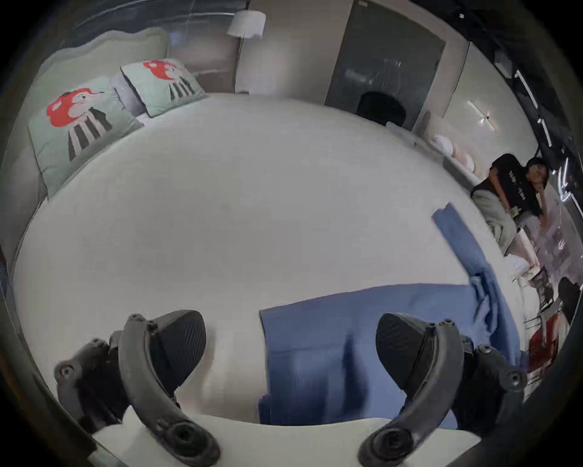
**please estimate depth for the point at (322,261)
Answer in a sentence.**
Its depth is about 18 centimeters.

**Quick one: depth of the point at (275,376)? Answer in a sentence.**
It's 10 centimeters away.

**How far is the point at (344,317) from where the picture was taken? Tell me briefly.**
14 centimeters, roughly.

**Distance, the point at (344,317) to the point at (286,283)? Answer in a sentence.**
I'd say 6 centimeters.

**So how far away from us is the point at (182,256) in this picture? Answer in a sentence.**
I'd say 15 centimeters.

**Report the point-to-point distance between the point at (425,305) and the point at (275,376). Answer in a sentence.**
It's about 18 centimeters.

